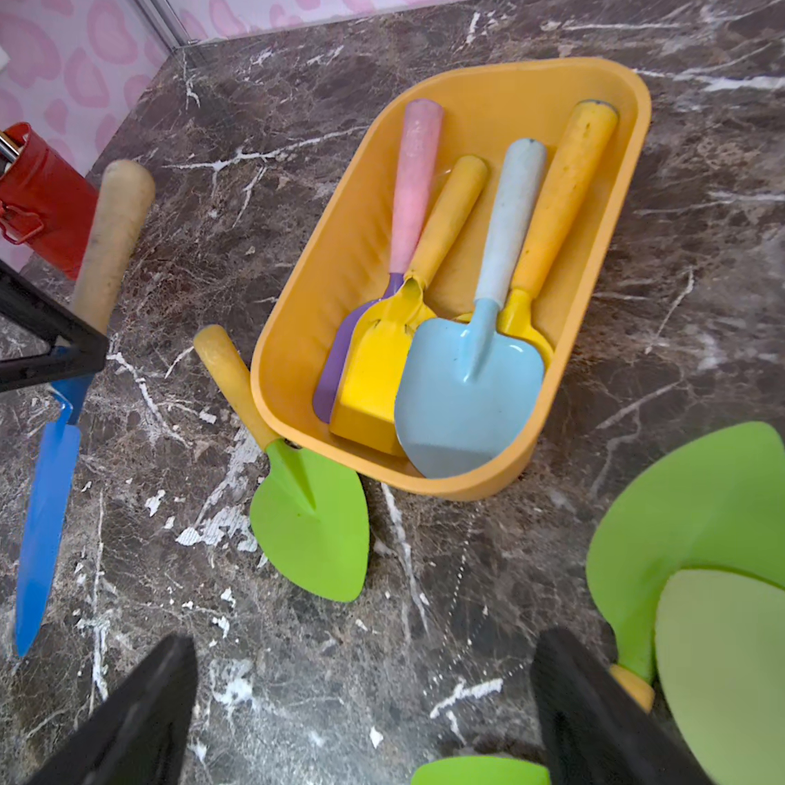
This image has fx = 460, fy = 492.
If a robot misplaced the blue-bladed toy shovel at (x=128, y=185) onto the yellow shovel at (x=385, y=329)'s location, which direction in the image fixes it, right or left?
Left

From the camera's view, can you rule out the yellow shovel at (x=385, y=329) being to the left of the blue-bladed toy shovel at (x=128, y=185)?
Yes

